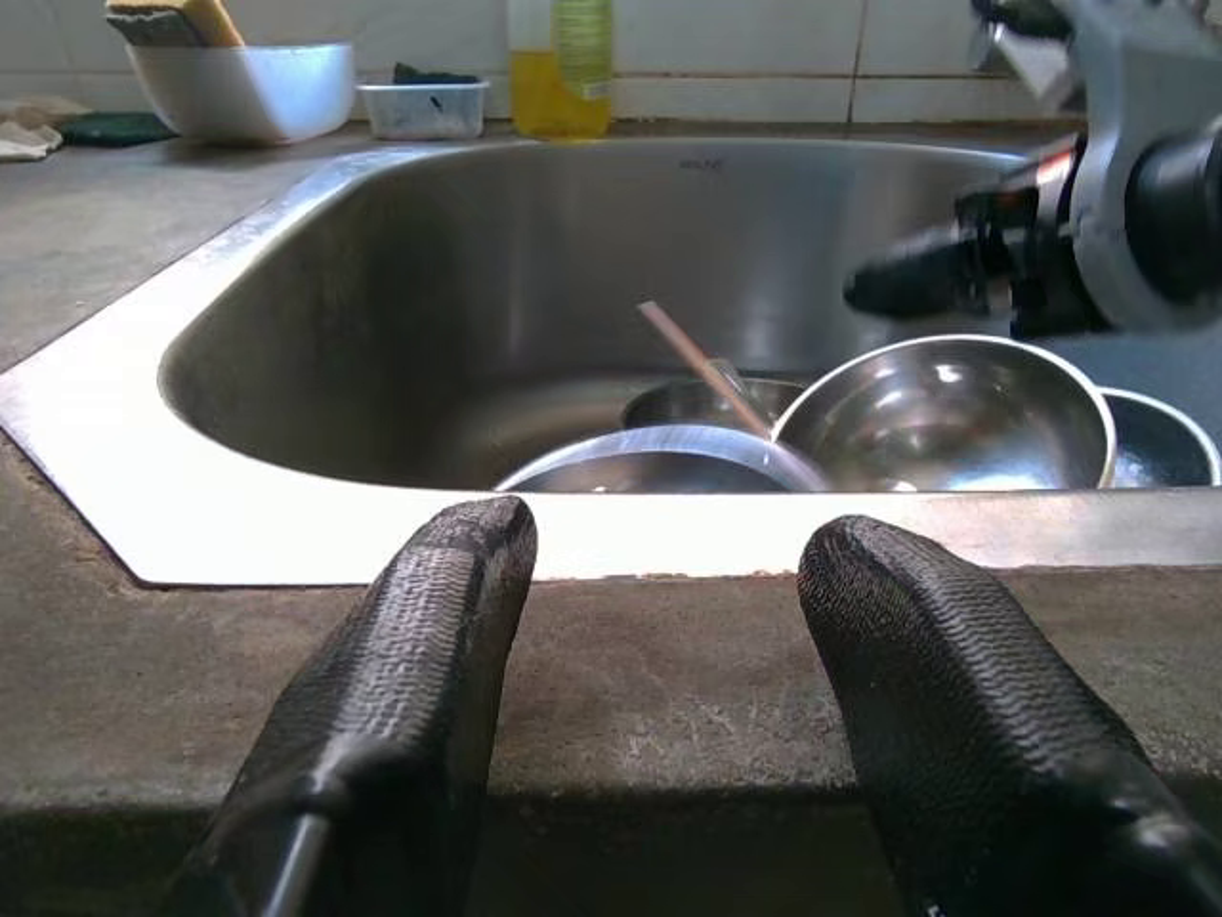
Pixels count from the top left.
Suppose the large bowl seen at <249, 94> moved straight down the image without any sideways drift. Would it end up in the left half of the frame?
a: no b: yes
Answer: b
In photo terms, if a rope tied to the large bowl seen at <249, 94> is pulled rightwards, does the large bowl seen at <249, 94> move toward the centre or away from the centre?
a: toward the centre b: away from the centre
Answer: a
